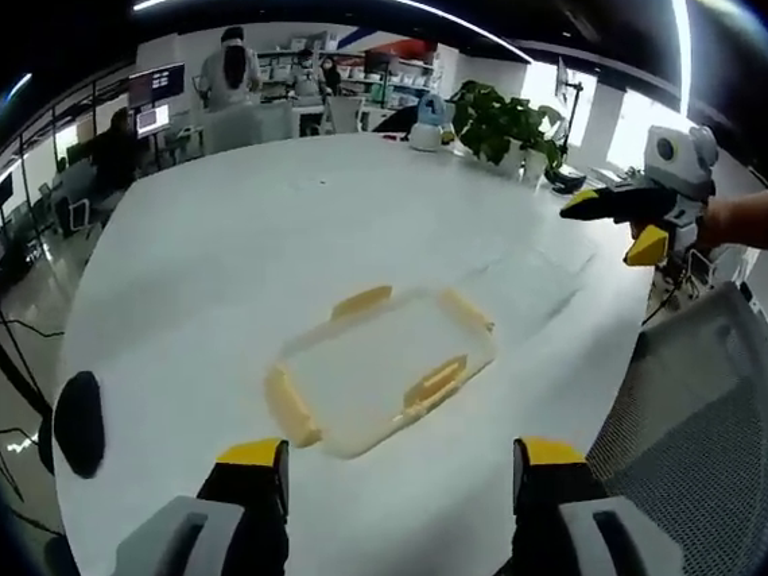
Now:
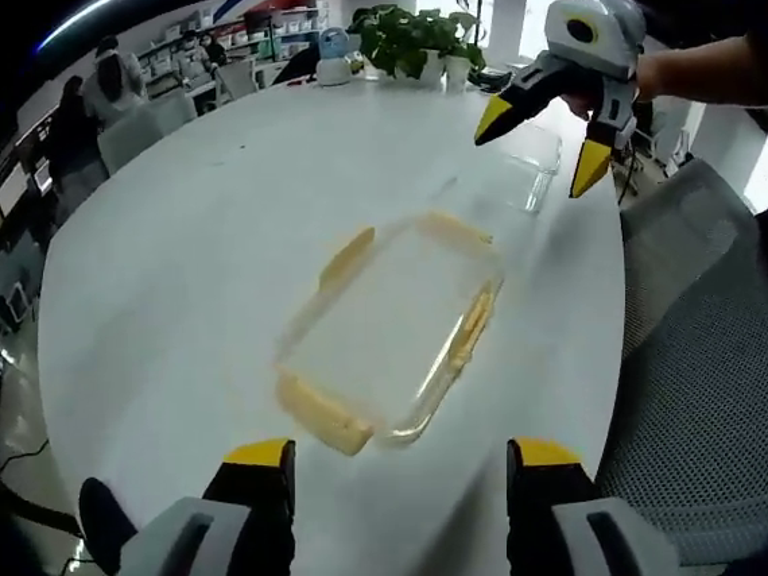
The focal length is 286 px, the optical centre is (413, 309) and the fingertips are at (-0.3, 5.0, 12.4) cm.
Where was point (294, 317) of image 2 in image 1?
[303, 332]
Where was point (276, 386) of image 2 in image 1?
[266, 375]
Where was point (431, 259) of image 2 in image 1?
[431, 327]
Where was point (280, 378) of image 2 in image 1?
[272, 370]
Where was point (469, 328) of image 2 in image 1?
[431, 387]
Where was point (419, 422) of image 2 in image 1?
[362, 445]
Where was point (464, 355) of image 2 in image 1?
[420, 408]
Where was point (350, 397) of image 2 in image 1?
[313, 404]
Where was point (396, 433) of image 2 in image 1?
[342, 446]
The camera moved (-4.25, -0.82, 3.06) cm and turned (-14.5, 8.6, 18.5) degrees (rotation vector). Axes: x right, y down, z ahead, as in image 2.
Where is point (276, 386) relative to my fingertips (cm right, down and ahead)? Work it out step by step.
Match in image 1: (266, 375)
Lens distortion: large, but it has little effect on this depth
Without the rotation = (266, 375) rotated by (14.5, -8.6, -18.5) degrees = (235, 357)
Disparity in x = 235 - 276 = -41 px
Pixels from centre = 235 - 413 = -178 px
Depth = (focal length · move right - pixels from centre · move ahead) / disparity = (286 · (-4.25) - (-178) · 3.06) / (-41) = (-1215.5 - (-544.68)) / (-41) = -670.82 / (-41) = 16.4 cm
Right of the camera ≈ -8.7 cm
Down from the camera ≈ 5.0 cm
Offset = (right, down, depth) - fingertips = (-8.7, 5.0, 16.4) - (-0.3, 5.0, 12.4) = (-8.4, 0.0, 4.0) cm
Is that point where the fingertips would close? no
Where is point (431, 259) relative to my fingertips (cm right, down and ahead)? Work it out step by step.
Match in image 1: (431, 327)
Lens distortion: small
Without the rotation = (431, 327) rotated by (14.5, -8.6, -18.5) degrees = (381, 255)
Disparity in x = 381 - 431 = -50 px
Pixels from centre = 381 - 413 = -32 px
Depth = (focal length · move right - pixels from centre · move ahead) / disparity = (286 · (-4.25) - (-32) · 3.06) / (-50) = (-1215.5 - (-97.92)) / (-50) = -1117.58 / (-50) = 22.4 cm
Right of the camera = (x - centre x) · depth / focal length = (431 - 413) · 22.4 / 286 = 1.4 cm
Down from the camera = (y - centre y) · depth / focal length = (259 - 309) · 22.4 / 286 = -3.9 cm
Offset = (right, down, depth) - fingertips = (1.4, -3.9, 22.4) - (-0.3, 5.0, 12.4) = (1.7, -8.9, 10.0) cm
Is that point where the fingertips would close? no
